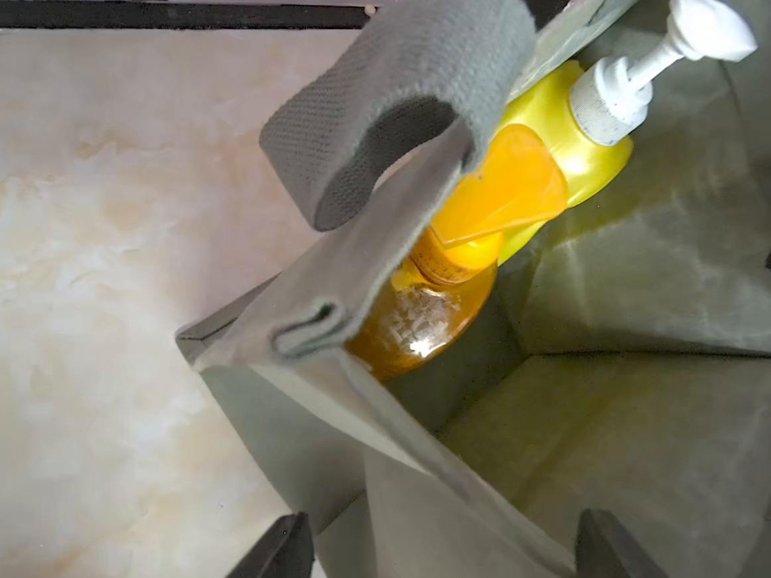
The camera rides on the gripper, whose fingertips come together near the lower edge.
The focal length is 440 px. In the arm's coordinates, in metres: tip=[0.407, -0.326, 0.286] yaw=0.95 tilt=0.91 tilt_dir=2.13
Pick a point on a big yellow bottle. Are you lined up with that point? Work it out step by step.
Big yellow bottle: pixel (565, 125)
Where the gripper would land, going straight down: (278, 488)
Error right in the image ≈ 0.084 m
Error up in the image ≈ 0.157 m
Image right, in the arm's axes = (cos(yaw), sin(yaw)) = (cos(0.95), sin(0.95)) = (0.582, 0.813)
Image up, in the arm's axes = (-sin(yaw), cos(yaw)) = (-0.813, 0.582)
Move = error right × image right + error up × image up = 0.084 × (0.582, 0.813) + 0.157 × (-0.813, 0.582) = (-0.079, 0.160) m
New position = tip + move = (0.407, -0.326) + (-0.079, 0.160) = (0.328, -0.166) m
Length of the move = √((-0.079)² + 0.160²) = 0.178 m
Lined up (within 0.02 m)? 0.178 ≥ 0.02, so no
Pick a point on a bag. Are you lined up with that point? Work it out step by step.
Bag: pixel (641, 387)
Where the gripper would land, going straight down: (278, 488)
Error right in the image ≈ 0.186 m
Error up in the image ≈ 0.055 m
Image right, in the arm's axes = (cos(yaw), sin(yaw)) = (cos(0.95), sin(0.95)) = (0.582, 0.813)
Image up, in the arm's axes = (-sin(yaw), cos(yaw)) = (-0.813, 0.582)
Move = error right × image right + error up × image up = 0.186 × (0.582, 0.813) + 0.055 × (-0.813, 0.582) = (0.064, 0.183) m
New position = tip + move = (0.407, -0.326) + (0.064, 0.183) = (0.471, -0.143) m
Length of the move = √(0.064² + 0.183²) = 0.194 m
Lined up (within 0.02 m)? 0.194 ≥ 0.02, so no
